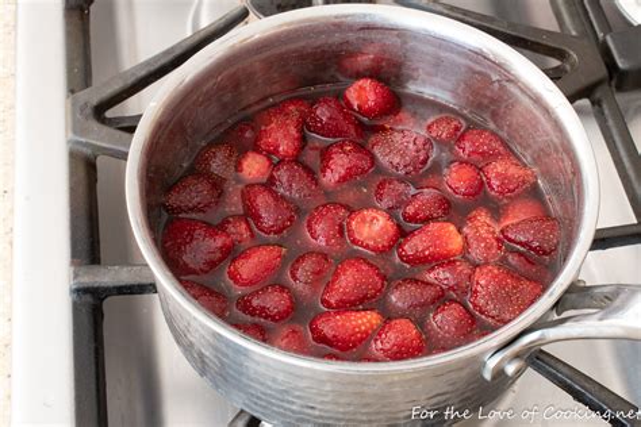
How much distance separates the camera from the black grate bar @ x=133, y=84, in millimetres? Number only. 690
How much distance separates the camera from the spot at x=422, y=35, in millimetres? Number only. 674
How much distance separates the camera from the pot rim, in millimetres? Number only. 669
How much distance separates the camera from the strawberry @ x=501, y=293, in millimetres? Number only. 619
